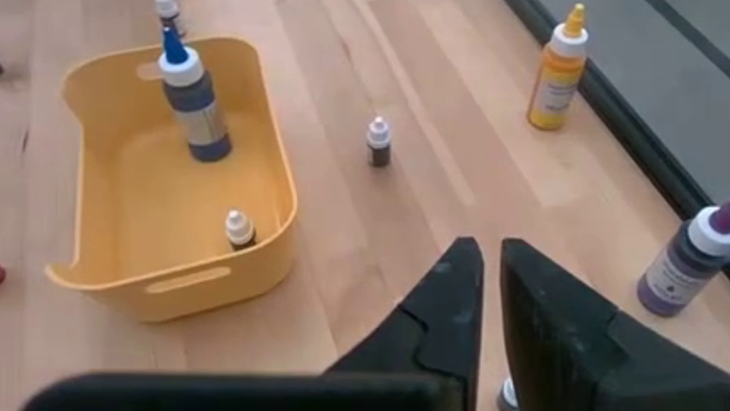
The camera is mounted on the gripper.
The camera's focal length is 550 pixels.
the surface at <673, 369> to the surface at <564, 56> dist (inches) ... 16.0
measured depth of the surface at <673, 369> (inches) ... 2.3
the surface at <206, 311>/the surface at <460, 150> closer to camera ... surface at <206, 311>
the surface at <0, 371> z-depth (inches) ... 14.8
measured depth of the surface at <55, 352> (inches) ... 15.0
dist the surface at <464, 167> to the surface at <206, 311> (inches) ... 8.9
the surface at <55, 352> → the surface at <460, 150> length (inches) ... 12.9
